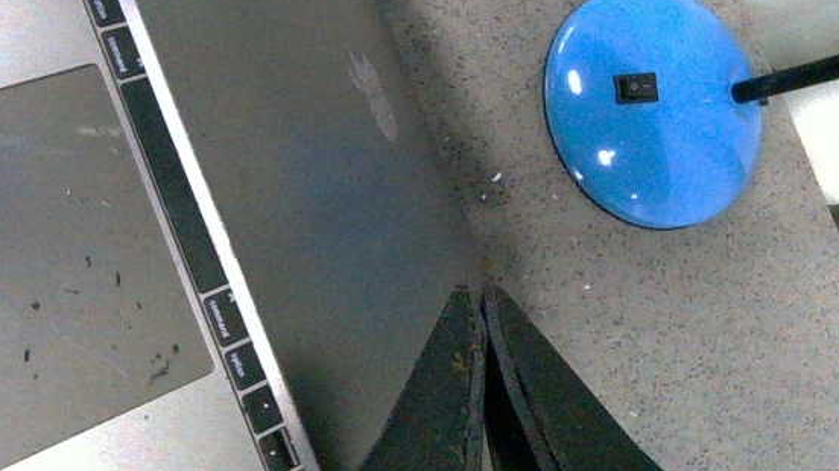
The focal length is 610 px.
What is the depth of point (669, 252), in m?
0.332
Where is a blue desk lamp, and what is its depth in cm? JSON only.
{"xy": [652, 93], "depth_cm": 30.0}
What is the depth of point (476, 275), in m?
0.264
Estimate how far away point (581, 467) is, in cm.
6.3
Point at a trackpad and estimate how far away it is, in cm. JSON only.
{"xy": [55, 290], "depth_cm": 23.3}
